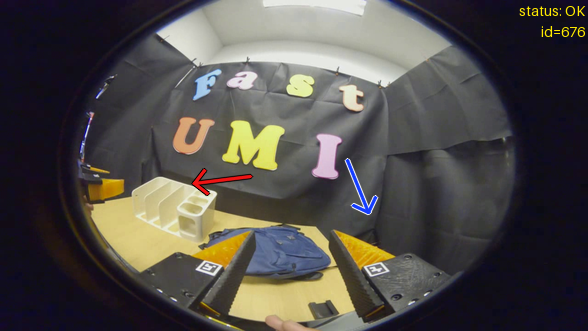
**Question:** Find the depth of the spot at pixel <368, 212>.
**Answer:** 842 millimetres, roughly.

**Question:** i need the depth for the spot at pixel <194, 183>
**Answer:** Approximately 851 millimetres.

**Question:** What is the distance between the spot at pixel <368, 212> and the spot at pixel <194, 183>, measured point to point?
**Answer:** That's roughly 1139 millimetres.

